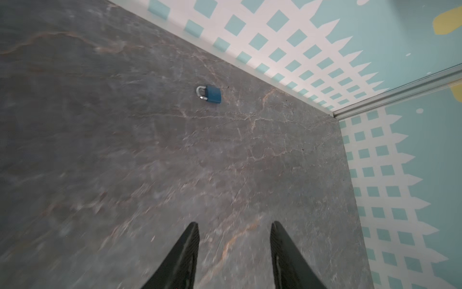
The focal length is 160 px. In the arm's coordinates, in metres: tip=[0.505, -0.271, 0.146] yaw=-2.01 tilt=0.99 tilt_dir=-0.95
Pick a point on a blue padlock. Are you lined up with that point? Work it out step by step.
Blue padlock: pixel (212, 93)
Spot straight below the gripper: (166, 217)
Error right in the picture: about 0.044 m
Error up in the picture: about 0.171 m
Picture right, in the arm's axes = (cos(yaw), sin(yaw)) = (cos(-2.01), sin(-2.01)) = (-0.425, -0.905)
Picture up, in the arm's axes = (-sin(yaw), cos(yaw)) = (0.905, -0.425)
Move = error right * picture right + error up * picture up = 0.044 * (-0.425, -0.905) + 0.171 * (0.905, -0.425) = (0.136, -0.112) m
Goal = tip + move = (0.505, -0.271) + (0.136, -0.112) = (0.641, -0.383) m
Length of the move = sqrt(0.136^2 + (-0.112)^2) = 0.176 m
Lined up (within 0.02 m)? 0.176 >= 0.02, so no
